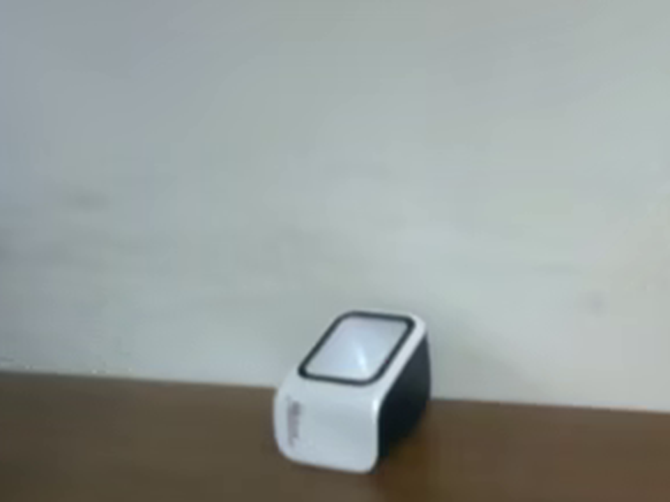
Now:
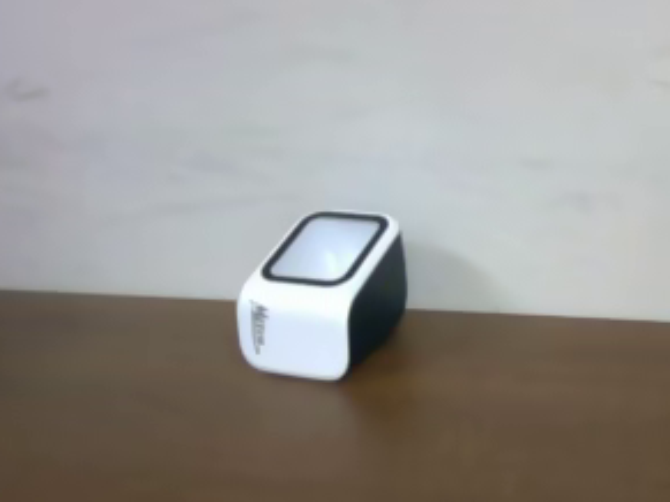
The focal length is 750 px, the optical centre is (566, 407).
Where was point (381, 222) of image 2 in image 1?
[409, 322]
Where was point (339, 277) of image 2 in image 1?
[370, 376]
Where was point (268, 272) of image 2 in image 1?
[303, 371]
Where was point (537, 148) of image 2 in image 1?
[555, 255]
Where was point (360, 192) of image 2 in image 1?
[389, 291]
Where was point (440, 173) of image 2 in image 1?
[464, 276]
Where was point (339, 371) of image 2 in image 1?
[368, 465]
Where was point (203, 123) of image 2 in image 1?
[246, 228]
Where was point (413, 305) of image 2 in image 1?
[438, 395]
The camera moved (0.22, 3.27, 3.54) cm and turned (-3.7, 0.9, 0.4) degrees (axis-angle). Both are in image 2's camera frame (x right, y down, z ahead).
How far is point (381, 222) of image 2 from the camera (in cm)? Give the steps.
Same point in image 1: (409, 322)
Lens distortion: small
With the camera's turn undone = (409, 322) rotated by (3.7, -0.9, -0.4) degrees = (394, 273)
Shift in y = 273 - 222 = 51 px
Pixels from centre = 273 - 407 = -134 px
Depth = (focal length * move down - pixels from centre * move ahead) / shift = (750 * 3.27 - (-134) * 3.54) / 51 = (2452.5 - (-474.36)) / 51 = 2926.86 / 51 = 57.4 cm
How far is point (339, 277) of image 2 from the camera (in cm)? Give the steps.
Same point in image 1: (370, 376)
Lens distortion: small
With the camera's turn undone = (370, 376) rotated by (3.7, -0.9, -0.4) degrees = (356, 328)
Shift in y = 328 - 277 = 51 px
Pixels from centre = 328 - 407 = -79 px
Depth = (focal length * move down - pixels from centre * move ahead) / shift = (750 * 3.27 - (-79) * 3.54) / 51 = (2452.5 - (-279.66)) / 51 = 2732.16 / 51 = 53.6 cm
